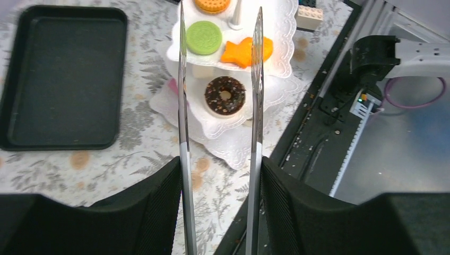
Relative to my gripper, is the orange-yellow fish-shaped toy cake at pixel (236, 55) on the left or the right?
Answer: right
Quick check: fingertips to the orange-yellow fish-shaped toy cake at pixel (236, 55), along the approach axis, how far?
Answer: about 15.5cm
